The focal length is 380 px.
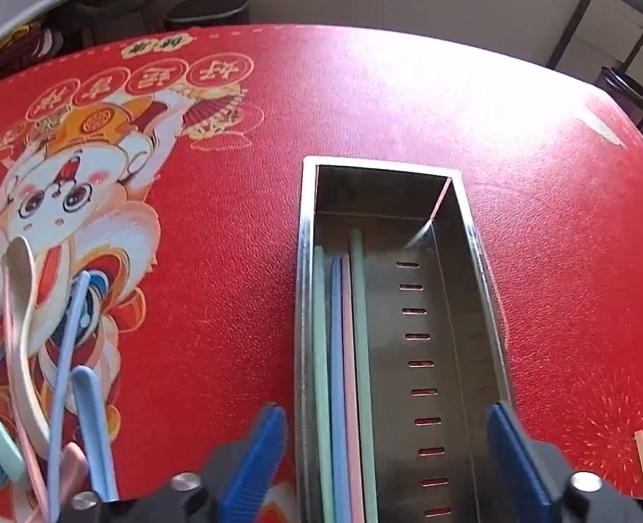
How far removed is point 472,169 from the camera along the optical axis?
28.9 cm

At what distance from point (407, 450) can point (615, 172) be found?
0.391m

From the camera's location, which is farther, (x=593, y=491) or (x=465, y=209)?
(x=465, y=209)

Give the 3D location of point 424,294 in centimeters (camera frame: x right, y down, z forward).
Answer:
(6.0, 1.9, 21.6)

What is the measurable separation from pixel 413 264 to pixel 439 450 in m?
0.112

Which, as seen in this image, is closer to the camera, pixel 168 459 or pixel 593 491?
pixel 593 491

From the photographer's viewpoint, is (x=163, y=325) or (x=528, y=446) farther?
(x=163, y=325)

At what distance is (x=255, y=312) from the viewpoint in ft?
0.671

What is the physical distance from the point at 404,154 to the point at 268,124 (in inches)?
4.50

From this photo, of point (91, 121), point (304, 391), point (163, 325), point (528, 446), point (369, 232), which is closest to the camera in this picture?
point (528, 446)

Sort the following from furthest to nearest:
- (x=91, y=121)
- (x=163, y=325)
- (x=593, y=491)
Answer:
1. (x=91, y=121)
2. (x=163, y=325)
3. (x=593, y=491)

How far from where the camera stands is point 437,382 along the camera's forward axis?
0.185 metres

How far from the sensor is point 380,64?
1.255 ft

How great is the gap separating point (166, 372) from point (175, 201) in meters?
0.119

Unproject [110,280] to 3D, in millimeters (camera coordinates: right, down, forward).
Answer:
(-133, 8, 210)

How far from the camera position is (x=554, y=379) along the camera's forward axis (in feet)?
0.619

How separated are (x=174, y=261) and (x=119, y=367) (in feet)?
0.235

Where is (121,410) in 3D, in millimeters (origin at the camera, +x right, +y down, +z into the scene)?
(-109, 73, 168)

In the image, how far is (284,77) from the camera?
349 millimetres

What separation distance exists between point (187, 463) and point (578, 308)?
0.264 m

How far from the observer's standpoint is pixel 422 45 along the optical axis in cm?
43.4

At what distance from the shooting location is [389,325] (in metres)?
0.203

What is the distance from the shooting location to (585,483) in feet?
0.189
